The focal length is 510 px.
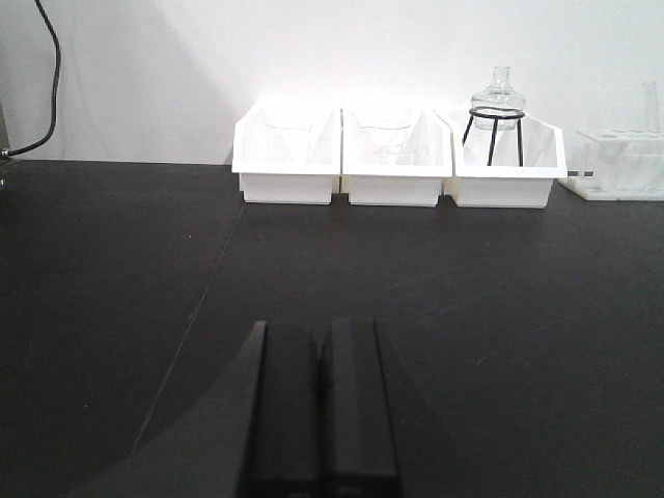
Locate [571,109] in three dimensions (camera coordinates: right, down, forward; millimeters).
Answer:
(429, -201, 888)

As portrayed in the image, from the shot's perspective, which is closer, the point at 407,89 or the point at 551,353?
the point at 551,353

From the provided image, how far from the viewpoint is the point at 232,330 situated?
17.61 inches

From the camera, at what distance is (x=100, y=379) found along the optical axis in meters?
0.386

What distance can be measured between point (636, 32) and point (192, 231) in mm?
774

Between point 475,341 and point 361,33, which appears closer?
point 475,341

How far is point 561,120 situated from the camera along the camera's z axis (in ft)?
2.937

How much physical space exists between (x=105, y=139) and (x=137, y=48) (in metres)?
0.170

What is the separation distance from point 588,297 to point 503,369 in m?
0.169

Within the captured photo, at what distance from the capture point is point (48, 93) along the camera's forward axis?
2.866 feet

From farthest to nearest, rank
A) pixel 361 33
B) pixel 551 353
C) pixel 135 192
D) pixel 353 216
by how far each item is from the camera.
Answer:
pixel 361 33
pixel 135 192
pixel 353 216
pixel 551 353

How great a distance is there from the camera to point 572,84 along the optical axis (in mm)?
872

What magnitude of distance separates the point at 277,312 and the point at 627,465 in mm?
286

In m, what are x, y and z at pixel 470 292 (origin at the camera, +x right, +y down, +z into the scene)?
(0.150, 0.066, 0.519)

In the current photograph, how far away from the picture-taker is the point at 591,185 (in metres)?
0.799

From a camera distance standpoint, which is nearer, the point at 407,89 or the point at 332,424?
the point at 332,424

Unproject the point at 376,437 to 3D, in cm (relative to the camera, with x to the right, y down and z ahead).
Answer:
(0.8, 3.2, 7.8)

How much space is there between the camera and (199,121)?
891 mm

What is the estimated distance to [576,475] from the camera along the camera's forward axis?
316 mm

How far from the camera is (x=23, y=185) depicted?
2.569 ft

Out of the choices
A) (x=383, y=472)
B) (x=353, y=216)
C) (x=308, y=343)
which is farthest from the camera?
(x=353, y=216)

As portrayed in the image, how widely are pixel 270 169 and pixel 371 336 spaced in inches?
24.01

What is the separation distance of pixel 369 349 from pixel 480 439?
0.930 feet
